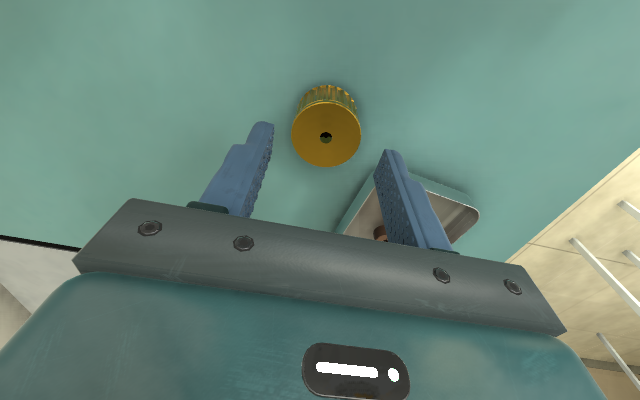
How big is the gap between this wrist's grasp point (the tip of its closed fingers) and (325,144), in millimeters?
18

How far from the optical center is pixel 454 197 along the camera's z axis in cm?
20.9

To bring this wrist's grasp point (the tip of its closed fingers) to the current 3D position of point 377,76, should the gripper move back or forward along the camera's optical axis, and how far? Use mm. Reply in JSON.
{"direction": "forward", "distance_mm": 21}

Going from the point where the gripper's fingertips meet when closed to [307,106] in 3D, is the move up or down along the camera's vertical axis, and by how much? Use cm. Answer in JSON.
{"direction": "up", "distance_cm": 2.7}

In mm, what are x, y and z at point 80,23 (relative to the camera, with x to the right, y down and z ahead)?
(-147, -109, 157)

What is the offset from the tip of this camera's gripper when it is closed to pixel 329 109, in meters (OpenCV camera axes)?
(0.002, -0.025, 0.002)

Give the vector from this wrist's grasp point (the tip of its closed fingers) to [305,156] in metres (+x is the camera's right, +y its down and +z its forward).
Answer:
(-0.014, -0.001, 0.023)

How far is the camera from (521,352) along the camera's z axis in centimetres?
5.4

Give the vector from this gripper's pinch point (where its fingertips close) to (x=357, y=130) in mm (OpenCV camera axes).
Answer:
(19, -15, 10)

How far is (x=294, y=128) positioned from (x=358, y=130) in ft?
0.131

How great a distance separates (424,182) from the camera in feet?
0.685

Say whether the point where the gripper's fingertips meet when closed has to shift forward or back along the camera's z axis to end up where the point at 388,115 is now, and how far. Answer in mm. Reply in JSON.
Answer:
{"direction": "forward", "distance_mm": 38}

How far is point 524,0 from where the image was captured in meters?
0.144

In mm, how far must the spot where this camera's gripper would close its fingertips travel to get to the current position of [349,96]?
53

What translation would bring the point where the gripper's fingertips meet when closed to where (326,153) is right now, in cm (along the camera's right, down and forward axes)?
(0.0, -0.3, 2.1)

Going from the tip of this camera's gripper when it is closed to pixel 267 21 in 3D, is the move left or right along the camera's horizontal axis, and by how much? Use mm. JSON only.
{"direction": "left", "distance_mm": 36}

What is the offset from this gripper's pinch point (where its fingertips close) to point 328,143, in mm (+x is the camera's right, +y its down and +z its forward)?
(1, -8, 16)

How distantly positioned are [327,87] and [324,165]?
52 mm

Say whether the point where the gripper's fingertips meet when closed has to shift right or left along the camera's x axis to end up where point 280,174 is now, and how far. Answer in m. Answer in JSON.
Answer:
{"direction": "left", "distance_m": 0.039}

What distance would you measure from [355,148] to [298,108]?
4.6 cm
